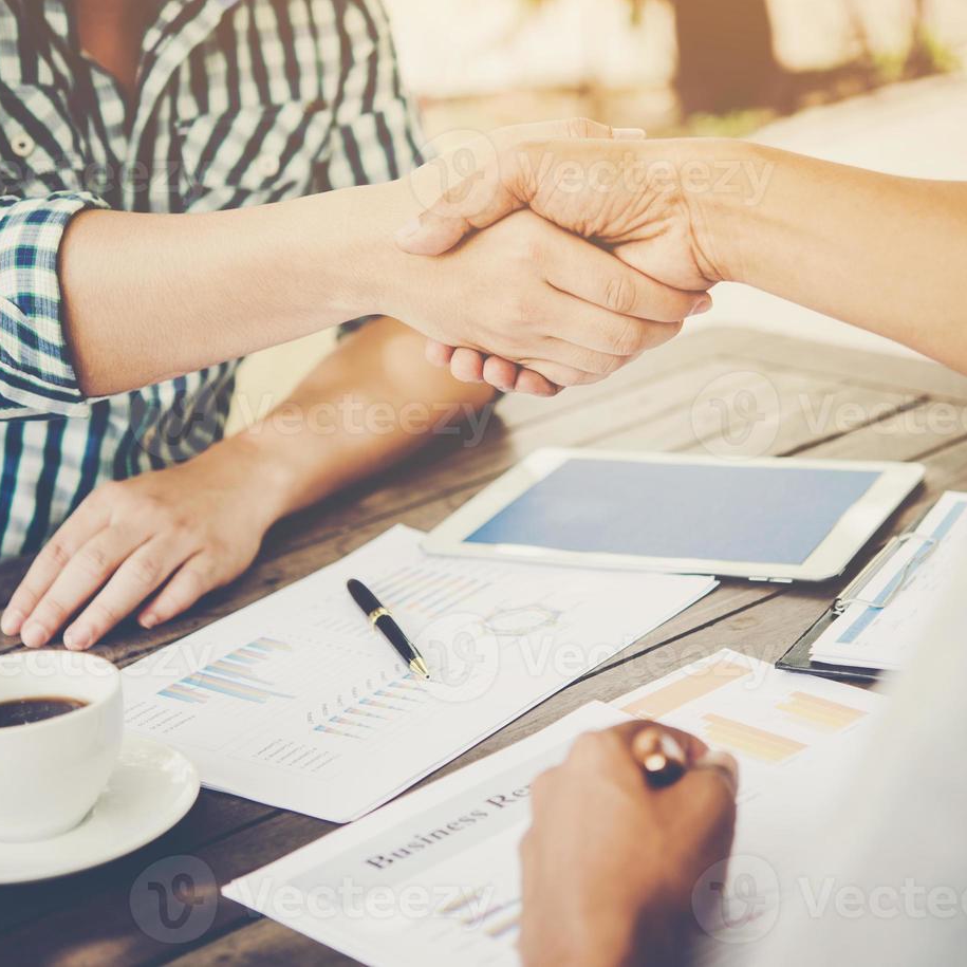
[request] In this picture, how far from the camera is the document with bar chart at pixel (352, 685)? Use centimeters. Tell me briefly.
[reply] 82.0 cm, roughly.
[request] The spot at (401, 749) is how far from the white coffee cup at pixel (15, 756)? Use centimeters. Tell me briefly.
[reply] About 17.0 cm, straight-line.
[request] is the tablet computer at pixel (681, 510) closer than 62 cm to the camera
Answer yes or no.
[reply] No.
[request] Ranking the white coffee cup at pixel (15, 756) and the clipboard at pixel (862, 599) by distance from the camera, which comes out farther? Tell me briefly.
[reply] The clipboard is the more distant one.
[request] the spot at (363, 707) further than 100 cm from cam
Answer yes or no.
[reply] No.
[request] Say the depth of the spot at (401, 749). Use centimeters. Tell me briefly.
[reply] Roughly 75.8 cm.
[request] Quick one: depth of the spot at (259, 116)? Use centimeters. Tell me briefly.
[reply] It's 125.9 cm away.
[request] How far apart, point to point, are the document with bar chart at pixel (352, 685) and the spot at (340, 278)? Use centimeters. Tell me briefly.
[reply] 28.1 cm
